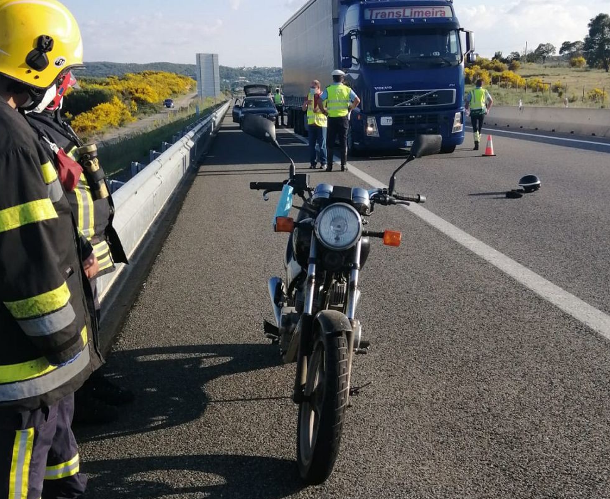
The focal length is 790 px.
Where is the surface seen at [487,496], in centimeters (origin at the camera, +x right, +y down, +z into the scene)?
(79, 106, 335)

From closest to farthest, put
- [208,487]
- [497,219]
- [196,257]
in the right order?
1. [208,487]
2. [196,257]
3. [497,219]

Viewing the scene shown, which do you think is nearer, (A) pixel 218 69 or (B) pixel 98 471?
(B) pixel 98 471

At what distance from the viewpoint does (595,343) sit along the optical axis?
5194 millimetres

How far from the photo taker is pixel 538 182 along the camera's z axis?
11.7 meters

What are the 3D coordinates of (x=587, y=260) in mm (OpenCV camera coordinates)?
(2731, 106, 7556)

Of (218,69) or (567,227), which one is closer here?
(567,227)

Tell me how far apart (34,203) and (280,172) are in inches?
552

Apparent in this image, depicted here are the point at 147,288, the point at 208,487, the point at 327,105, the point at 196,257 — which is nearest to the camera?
the point at 208,487

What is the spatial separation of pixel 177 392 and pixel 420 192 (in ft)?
28.1

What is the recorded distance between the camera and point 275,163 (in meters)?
18.5

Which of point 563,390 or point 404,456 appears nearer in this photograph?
point 404,456

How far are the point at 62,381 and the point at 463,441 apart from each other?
6.78ft

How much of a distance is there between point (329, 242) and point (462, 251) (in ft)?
15.5

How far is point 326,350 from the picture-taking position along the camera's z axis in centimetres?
332

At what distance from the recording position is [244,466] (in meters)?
3.71

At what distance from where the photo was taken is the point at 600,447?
3768 mm

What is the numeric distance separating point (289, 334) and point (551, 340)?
2085 mm

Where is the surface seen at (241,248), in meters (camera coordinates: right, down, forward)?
(-0.70, -0.01, 8.79)

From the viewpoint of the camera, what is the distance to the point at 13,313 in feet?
8.10

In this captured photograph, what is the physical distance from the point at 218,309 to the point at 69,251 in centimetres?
362

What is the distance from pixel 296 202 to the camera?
37.6ft

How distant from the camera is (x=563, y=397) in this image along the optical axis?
14.3ft
